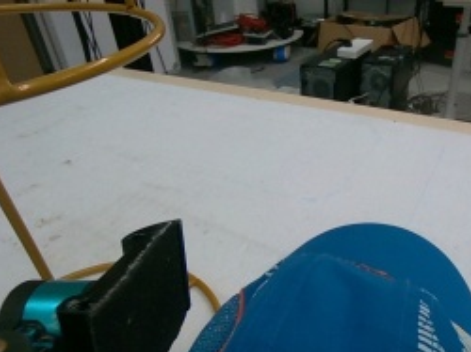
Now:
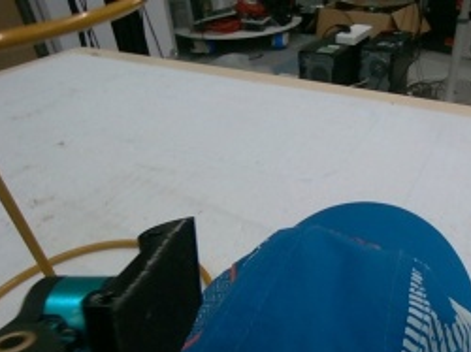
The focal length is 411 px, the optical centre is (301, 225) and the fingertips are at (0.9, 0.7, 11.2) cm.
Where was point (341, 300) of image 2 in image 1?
[351, 334]
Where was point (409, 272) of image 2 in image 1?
[417, 304]
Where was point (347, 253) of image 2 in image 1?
[356, 285]
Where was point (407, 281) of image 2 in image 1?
[416, 314]
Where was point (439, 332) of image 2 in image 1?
out of view
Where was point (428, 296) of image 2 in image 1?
[436, 330]
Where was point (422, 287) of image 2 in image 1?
[430, 320]
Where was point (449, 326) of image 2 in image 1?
out of view
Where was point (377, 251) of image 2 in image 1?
[384, 279]
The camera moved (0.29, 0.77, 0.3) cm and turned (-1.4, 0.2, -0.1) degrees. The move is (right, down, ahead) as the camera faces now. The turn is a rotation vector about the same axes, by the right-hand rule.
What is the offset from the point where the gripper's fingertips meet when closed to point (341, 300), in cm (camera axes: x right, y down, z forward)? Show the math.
Match in image 1: (351, 334)
Lens distortion: small
Corrected for the turn = (351, 334) rotated by (1.4, -0.2, 0.1) degrees = (349, 323)
Shift in y = 323 - 300 = 23 px
Pixels from centre = 323 - 225 = 98 px
Depth = (focal length × move down - pixels from centre × move ahead) / shift = (411 × 0.77 - 98 × 0.3) / 23 = (316.47 - 29.4) / 23 = 287.07 / 23 = 12.5 cm
Right of the camera = (x - centre x) × depth / focal length = (341 - 301) × 12.5 / 411 = 1.2 cm
Down from the camera = (y - centre y) × depth / focal length = (300 - 225) × 12.5 / 411 = 2.3 cm
From the fingertips = (right, down, depth) - fingertips = (1.2, 2.3, 12.5) - (0.9, 0.7, 11.2) = (0.3, 1.6, 1.3) cm
Between the fingers? no
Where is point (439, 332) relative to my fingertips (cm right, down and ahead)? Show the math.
Match in image 1: out of view, so can't triangulate
Depth by eye ≈ 13.0 cm
Right of the camera = (x - centre x) × depth / focal length = (439 - 301) × 13.0 / 411 = 4.4 cm
Down from the camera = (y - centre y) × depth / focal length = (332 - 225) × 13.0 / 411 = 3.4 cm
From the fingertips = (right, down, depth) - fingertips = (4.4, 3.4, 13.0) - (0.9, 0.7, 11.2) = (3.5, 2.7, 1.8) cm
Between the fingers? no
